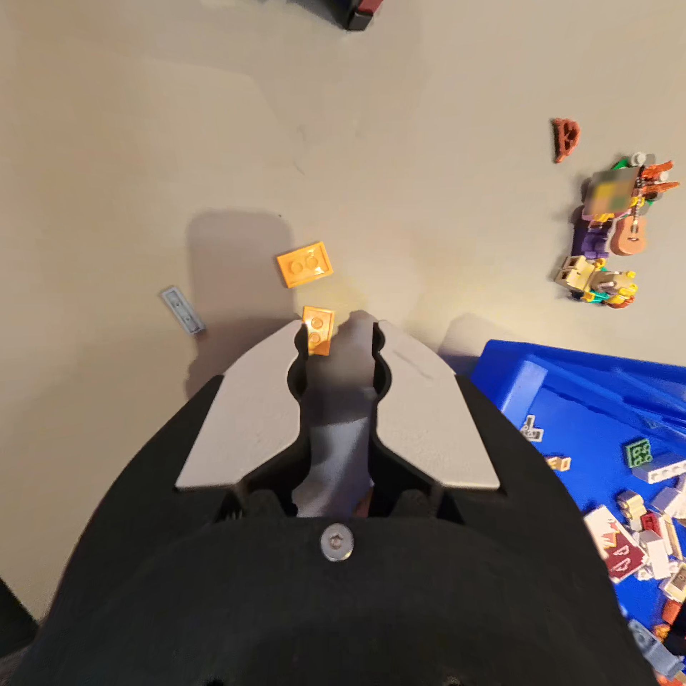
Input: I wonder if the point at (268, 404) is further away from the camera than the point at (517, 148). Write 1 for yes and 0 for no.
Output: 0
Input: I wonder if the point at (26, 266) is further away from the camera than the point at (640, 285). Write 1 for yes and 0 for no.
Output: 0
Input: I wonder if the point at (64, 270) is further away from the camera than the point at (540, 203). Write 1 for yes and 0 for no.
Output: 0
Input: Say whether the point at (362, 392) is located less than 3 inches from the camera that shot this. Write 1 for yes and 0 for no.
Output: 0
Input: Work out how far the point at (64, 270) is from the point at (640, 285).
Output: approx. 12.3 inches
